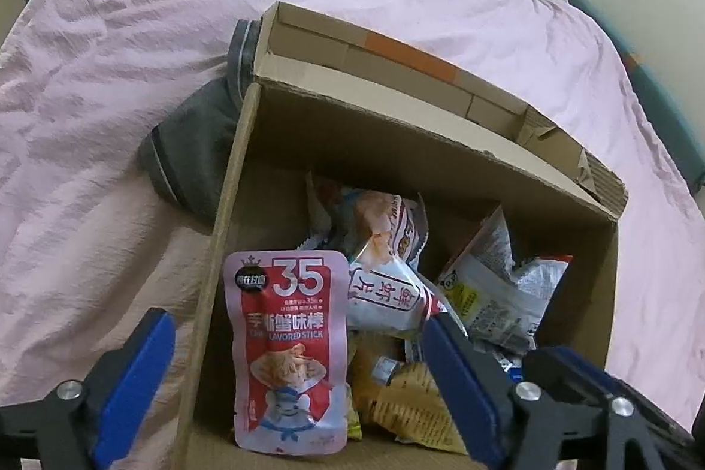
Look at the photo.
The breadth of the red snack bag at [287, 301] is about 6 cm.
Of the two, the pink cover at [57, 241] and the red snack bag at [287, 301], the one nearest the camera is the red snack bag.
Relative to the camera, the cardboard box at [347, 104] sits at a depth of 16 cm.
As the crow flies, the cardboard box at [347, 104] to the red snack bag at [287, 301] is 9 cm.
